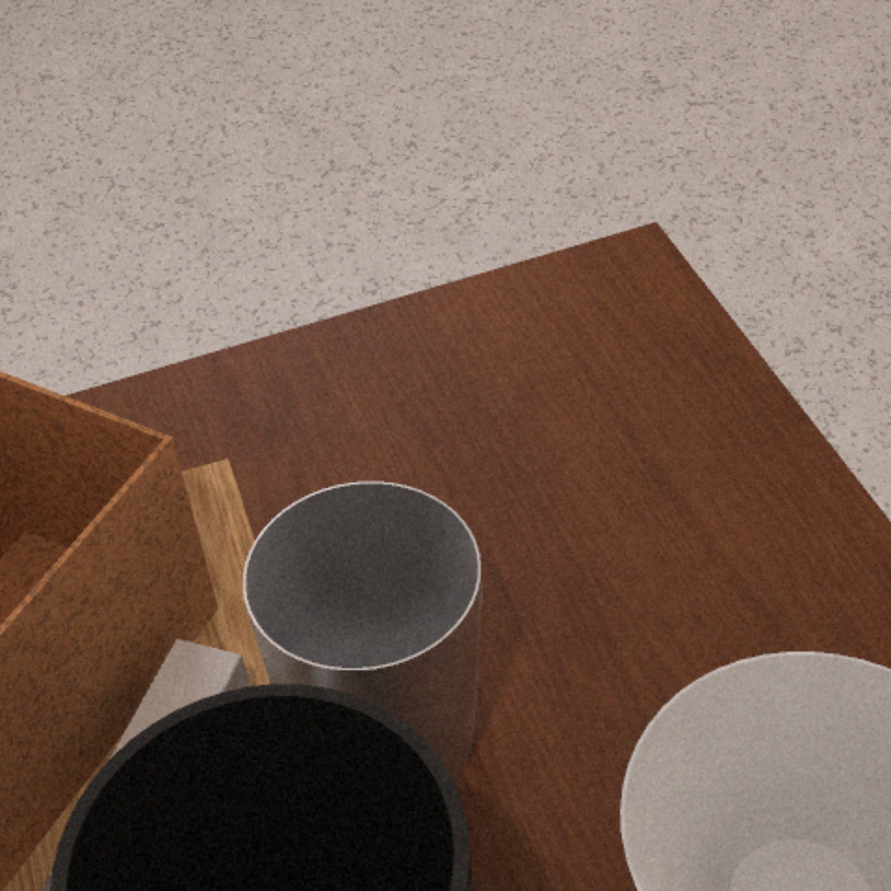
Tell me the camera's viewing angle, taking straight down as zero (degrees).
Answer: 43
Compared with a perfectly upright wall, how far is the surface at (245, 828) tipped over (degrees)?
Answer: 1
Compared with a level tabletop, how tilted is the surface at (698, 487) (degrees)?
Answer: 0
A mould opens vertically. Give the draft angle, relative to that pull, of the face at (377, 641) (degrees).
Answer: 5
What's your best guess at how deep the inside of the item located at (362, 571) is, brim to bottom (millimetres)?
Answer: 129
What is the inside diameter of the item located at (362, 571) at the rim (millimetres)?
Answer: 97
